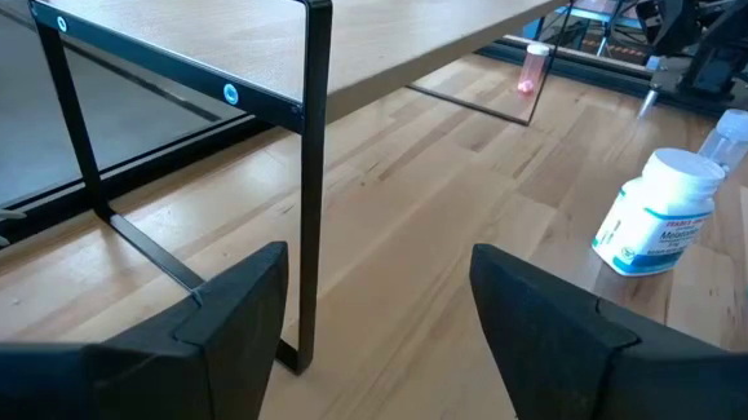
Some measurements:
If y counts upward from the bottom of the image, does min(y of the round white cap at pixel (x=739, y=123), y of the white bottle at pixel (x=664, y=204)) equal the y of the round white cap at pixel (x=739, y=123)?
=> no
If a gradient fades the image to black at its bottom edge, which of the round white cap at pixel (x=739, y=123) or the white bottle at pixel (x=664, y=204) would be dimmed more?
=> the white bottle
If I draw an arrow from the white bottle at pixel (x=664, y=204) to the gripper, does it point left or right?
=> left
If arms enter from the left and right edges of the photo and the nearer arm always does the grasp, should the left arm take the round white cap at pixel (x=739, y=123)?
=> no
